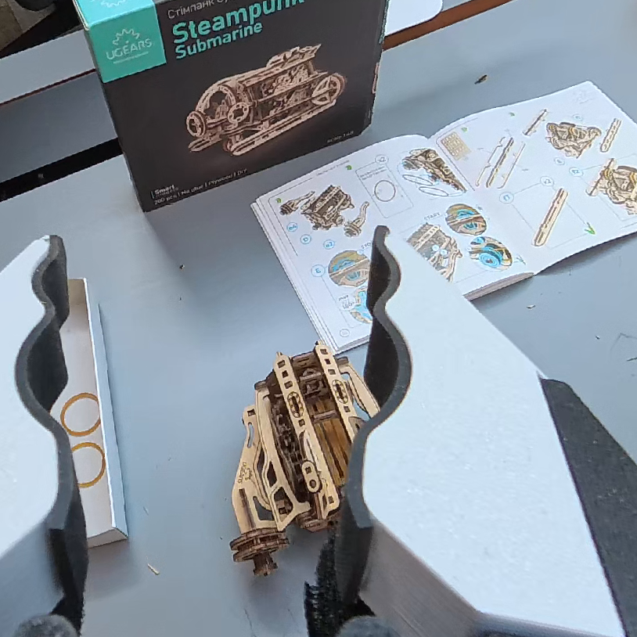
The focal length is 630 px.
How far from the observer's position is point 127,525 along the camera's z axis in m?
0.367

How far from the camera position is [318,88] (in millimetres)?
452

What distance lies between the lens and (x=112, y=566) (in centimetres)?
35.5

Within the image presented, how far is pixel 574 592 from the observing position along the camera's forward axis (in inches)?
2.75

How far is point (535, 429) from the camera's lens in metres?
0.088

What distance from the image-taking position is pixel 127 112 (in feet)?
1.269

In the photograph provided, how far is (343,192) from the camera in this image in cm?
47.8

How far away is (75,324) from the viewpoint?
1.398ft
